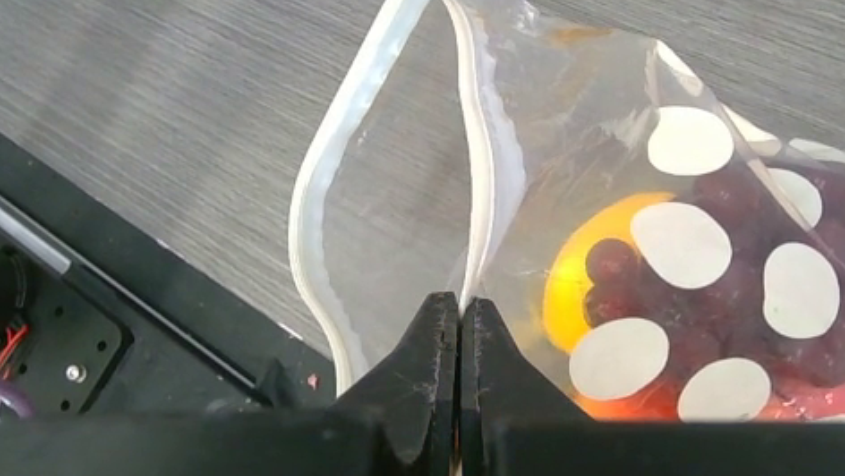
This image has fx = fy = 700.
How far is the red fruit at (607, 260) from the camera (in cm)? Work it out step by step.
Actual span ≈ 1.3 cm
Opposite edges: (586, 260), (638, 260)
Span in pixels = 638 - 586 = 52 px
Depth = focal length · actual span / span in pixels = 700 · 1.3 / 52 = 17.5 cm
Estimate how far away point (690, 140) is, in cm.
19.6
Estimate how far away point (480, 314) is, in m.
0.131
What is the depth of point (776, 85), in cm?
34.8
